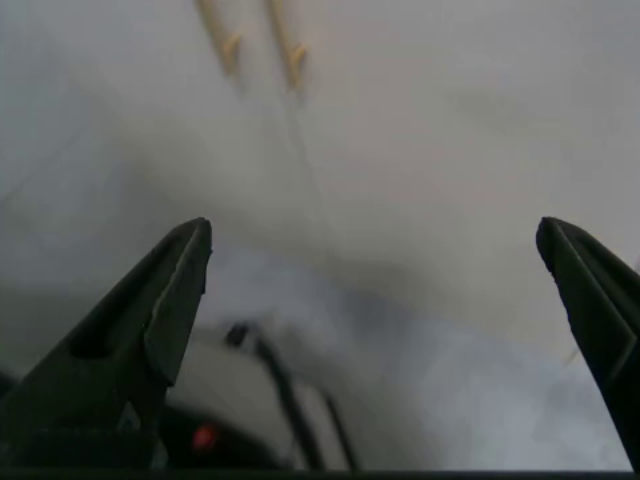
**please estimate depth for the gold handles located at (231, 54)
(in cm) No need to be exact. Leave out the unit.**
45

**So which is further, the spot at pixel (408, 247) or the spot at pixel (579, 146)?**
spot at pixel (408, 247)

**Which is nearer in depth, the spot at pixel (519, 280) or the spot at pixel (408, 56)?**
spot at pixel (408, 56)

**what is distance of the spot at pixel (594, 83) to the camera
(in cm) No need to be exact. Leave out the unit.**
29

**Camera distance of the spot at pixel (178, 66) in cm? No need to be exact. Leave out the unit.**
51

